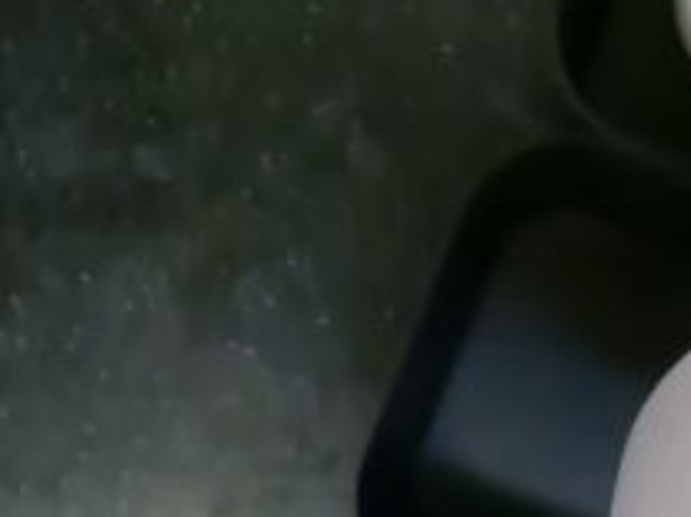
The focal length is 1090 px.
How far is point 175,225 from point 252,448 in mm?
49

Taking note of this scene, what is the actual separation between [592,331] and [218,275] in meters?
0.079

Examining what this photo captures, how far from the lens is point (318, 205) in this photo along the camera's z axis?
23.2cm

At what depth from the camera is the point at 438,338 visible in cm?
22.7

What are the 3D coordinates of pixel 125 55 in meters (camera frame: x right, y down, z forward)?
(-0.044, -0.041, 0.239)

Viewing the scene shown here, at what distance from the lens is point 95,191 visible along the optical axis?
237 millimetres

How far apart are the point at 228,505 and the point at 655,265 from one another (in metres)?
0.103

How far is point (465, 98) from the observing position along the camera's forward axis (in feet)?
0.759

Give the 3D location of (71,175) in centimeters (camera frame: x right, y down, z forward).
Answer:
(-5.5, -1.6, 23.8)

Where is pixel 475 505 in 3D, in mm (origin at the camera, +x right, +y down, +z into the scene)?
(28, 52, 223)

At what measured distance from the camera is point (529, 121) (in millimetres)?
229

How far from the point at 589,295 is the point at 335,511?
0.230 ft

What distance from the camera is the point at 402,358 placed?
22.8 cm

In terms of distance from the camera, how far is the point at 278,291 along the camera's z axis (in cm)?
23.1

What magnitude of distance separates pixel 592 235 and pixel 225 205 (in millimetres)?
77

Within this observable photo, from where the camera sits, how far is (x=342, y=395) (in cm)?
22.8

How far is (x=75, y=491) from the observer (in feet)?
0.761
